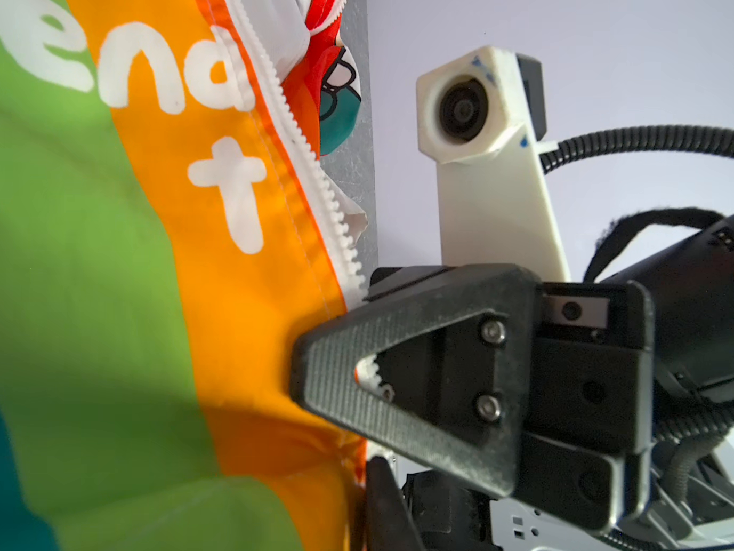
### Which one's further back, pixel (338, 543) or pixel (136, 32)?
Pixel (136, 32).

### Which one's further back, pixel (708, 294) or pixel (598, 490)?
Pixel (708, 294).

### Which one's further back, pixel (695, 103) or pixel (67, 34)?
Pixel (695, 103).

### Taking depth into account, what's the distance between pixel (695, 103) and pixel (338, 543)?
Roughly 739 millimeters.

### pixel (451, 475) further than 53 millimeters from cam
Yes.

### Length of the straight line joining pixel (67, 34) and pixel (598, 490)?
Roughly 169 millimeters.

